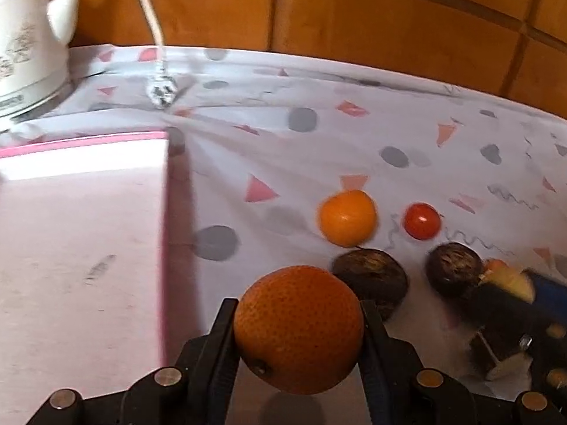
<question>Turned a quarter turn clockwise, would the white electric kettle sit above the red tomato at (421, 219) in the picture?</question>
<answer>yes</answer>
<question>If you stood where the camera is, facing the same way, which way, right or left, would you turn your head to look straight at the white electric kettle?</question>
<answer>left</answer>
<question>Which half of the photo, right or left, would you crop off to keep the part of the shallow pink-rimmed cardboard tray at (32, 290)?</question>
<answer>right</answer>
